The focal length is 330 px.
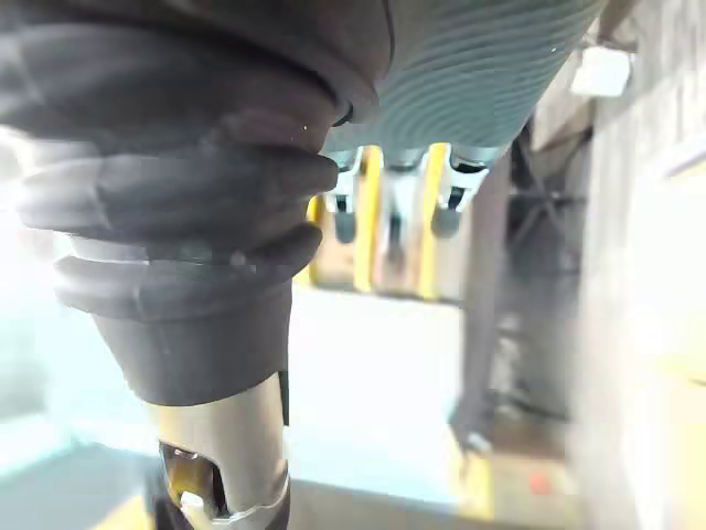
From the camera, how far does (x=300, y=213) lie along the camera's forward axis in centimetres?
6.7

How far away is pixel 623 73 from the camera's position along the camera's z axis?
37.77 inches

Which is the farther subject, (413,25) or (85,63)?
(413,25)

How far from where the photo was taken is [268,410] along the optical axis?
0.073 meters

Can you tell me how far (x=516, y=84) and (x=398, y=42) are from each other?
41 mm

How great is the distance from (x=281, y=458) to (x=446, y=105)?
0.110m

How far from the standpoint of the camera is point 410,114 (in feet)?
0.348

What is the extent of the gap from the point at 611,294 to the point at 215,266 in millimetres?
1209

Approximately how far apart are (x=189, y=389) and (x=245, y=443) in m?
0.018

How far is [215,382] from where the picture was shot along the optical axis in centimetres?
6.6

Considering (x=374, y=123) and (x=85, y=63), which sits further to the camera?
(x=374, y=123)

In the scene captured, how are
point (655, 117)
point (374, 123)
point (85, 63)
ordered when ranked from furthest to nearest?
point (655, 117) → point (374, 123) → point (85, 63)

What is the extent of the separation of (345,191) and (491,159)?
6.1cm

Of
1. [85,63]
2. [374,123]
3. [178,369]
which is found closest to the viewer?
[85,63]

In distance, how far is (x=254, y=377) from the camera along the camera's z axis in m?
0.069

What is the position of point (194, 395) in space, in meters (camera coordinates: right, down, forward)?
(-0.030, 0.024, 0.067)

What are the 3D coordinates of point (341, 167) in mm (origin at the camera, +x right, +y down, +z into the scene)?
(-1, -45, 137)

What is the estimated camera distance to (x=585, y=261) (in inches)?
43.45

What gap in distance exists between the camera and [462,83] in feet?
0.304

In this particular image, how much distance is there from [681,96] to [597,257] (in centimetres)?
45.6

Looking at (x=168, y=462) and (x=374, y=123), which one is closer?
(x=168, y=462)

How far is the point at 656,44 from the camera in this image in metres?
0.830

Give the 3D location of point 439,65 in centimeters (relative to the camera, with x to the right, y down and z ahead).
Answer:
(2.5, -5.4, 8.6)
